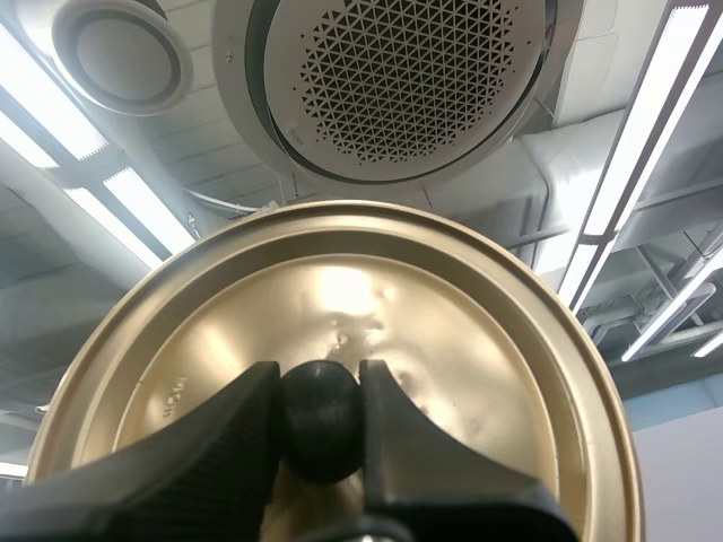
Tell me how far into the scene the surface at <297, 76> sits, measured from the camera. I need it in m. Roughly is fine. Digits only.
1.1

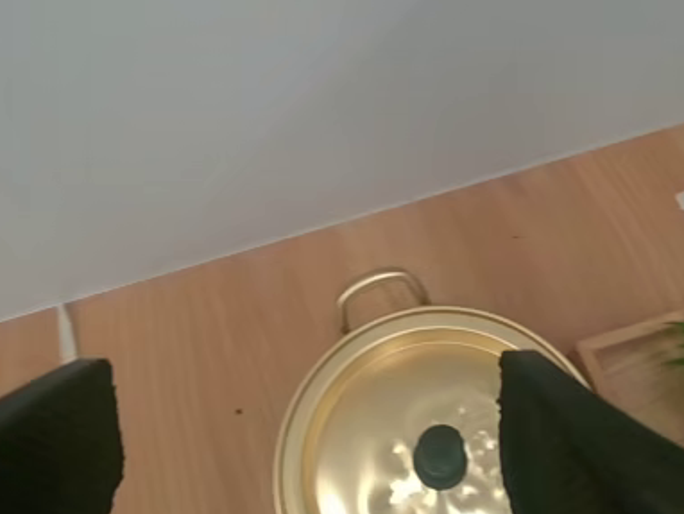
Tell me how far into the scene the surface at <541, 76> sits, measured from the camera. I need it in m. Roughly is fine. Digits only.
0.4

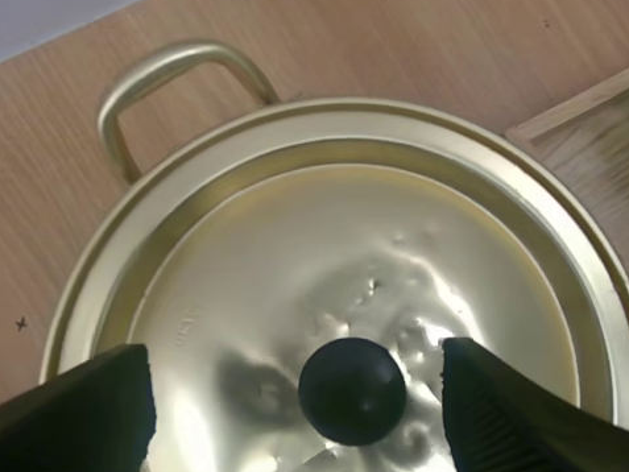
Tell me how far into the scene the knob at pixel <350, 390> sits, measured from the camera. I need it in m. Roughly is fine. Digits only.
0.1

